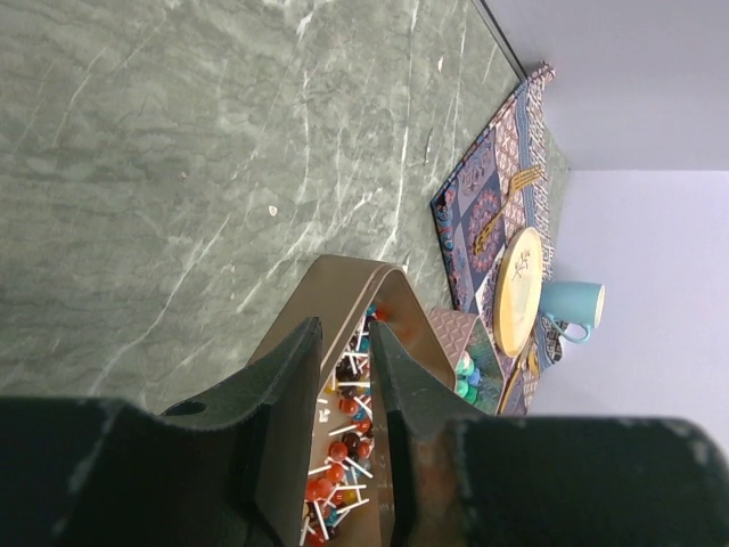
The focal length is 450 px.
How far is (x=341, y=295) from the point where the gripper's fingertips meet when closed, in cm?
13.1

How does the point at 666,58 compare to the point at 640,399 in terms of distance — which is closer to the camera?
the point at 666,58

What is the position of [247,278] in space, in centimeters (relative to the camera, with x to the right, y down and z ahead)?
(-7.0, 0.1, 27.1)

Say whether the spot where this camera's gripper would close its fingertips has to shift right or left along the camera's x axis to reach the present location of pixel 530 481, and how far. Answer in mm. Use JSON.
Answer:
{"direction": "right", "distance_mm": 18}

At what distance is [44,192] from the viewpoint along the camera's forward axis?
0.18m

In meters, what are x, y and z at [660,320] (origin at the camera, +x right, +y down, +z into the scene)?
(0.567, 0.085, 0.842)

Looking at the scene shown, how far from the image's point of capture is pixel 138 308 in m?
0.22

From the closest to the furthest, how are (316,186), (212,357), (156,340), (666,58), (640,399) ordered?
(156,340) → (212,357) → (316,186) → (666,58) → (640,399)

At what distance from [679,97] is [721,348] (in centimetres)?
45.7

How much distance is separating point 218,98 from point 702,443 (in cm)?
25.3

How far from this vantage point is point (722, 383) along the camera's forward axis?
0.78 m

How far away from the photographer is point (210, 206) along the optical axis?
9.58 inches

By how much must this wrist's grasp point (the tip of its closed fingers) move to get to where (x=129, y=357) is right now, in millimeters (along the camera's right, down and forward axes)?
(-109, 22, 68)

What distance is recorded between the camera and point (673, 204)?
33.28 inches

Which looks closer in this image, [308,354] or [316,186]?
[308,354]

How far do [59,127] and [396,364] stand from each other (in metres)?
0.17

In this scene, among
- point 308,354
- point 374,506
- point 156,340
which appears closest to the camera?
point 308,354

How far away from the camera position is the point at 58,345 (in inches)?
7.54

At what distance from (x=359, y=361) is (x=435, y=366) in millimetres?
90

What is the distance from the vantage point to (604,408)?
882mm

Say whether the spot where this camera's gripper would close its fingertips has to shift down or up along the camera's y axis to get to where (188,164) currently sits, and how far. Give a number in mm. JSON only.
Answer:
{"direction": "up", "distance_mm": 75}

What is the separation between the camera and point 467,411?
79 millimetres

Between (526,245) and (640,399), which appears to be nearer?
(526,245)

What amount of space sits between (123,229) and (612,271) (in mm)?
922

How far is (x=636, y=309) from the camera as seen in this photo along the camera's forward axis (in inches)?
34.09

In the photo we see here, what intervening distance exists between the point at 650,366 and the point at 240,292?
86.4cm

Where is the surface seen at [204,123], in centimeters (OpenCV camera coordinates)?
(-8.3, -8.0, 23.3)
